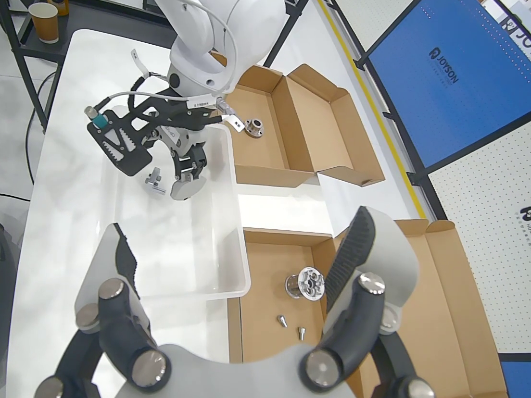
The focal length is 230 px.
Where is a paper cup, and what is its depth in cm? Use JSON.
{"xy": [43, 14], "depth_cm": 48.7}
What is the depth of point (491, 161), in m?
1.329
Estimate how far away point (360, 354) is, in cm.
6.5
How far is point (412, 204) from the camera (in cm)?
169.3
